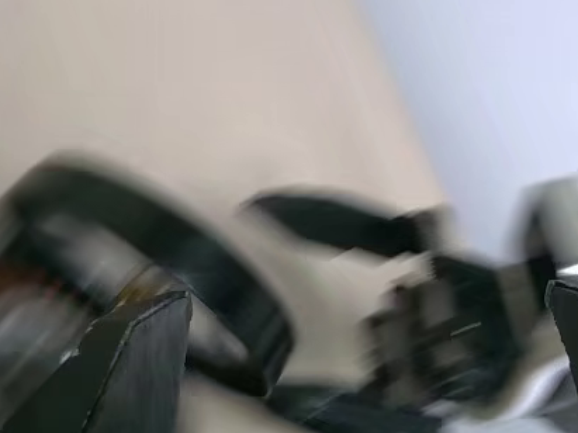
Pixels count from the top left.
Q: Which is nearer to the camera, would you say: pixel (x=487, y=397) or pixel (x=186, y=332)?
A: pixel (x=186, y=332)
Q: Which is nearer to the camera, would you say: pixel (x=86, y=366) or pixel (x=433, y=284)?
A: pixel (x=86, y=366)
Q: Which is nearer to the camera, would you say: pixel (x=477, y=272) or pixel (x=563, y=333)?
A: pixel (x=563, y=333)
